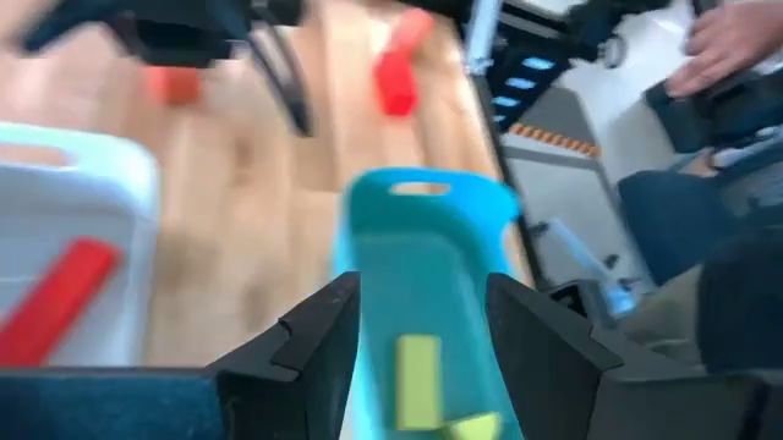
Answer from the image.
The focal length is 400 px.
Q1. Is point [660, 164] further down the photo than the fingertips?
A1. No.

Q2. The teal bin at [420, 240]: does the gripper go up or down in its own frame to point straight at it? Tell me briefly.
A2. It's down.

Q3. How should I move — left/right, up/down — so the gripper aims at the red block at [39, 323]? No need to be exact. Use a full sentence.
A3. To line the gripper up with the red block at [39, 323], it should move 8 inches left and 3 inches down.

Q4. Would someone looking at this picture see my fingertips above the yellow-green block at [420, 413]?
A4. Yes.

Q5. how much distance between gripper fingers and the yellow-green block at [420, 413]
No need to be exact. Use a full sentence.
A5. The yellow-green block at [420, 413] is located 7 inches from the end effector's fingertips.

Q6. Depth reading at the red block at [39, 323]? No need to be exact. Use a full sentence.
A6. Looking through the camera, the red block at [39, 323] is about 8 inches away.

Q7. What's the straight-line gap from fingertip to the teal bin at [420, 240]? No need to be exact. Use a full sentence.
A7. The distance separating the teal bin at [420, 240] from the fingertips is 9 inches.

